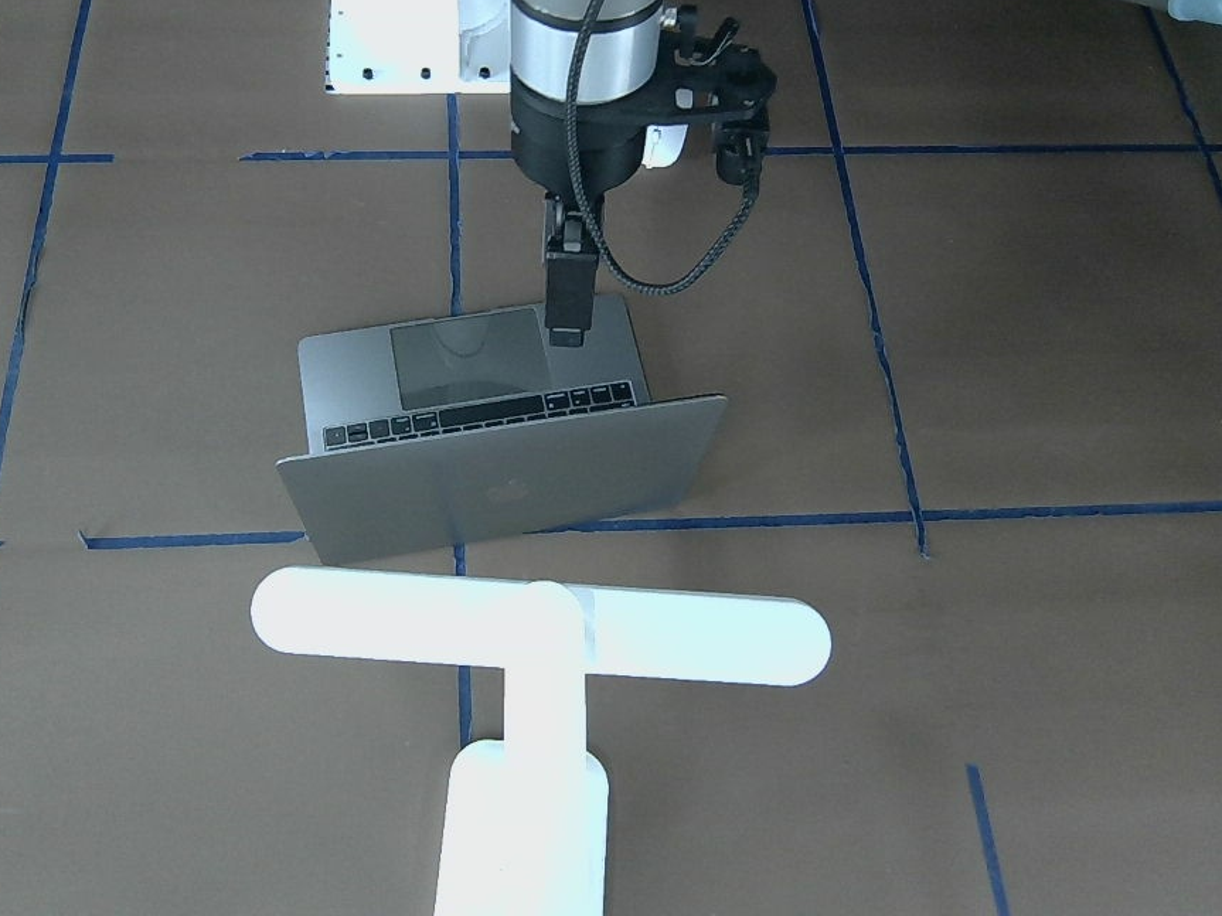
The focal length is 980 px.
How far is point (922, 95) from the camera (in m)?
1.060
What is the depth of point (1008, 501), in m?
0.868
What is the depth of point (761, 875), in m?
0.736
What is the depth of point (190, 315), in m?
0.914
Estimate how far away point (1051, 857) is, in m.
0.749
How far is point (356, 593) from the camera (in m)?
0.466
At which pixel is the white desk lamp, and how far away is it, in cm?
(524, 811), 42.3 cm
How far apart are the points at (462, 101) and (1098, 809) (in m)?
0.860
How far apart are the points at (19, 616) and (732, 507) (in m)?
0.599
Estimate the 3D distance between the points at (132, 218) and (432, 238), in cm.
29.3
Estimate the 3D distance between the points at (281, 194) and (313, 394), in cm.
22.8
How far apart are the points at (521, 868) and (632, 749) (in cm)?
37.0
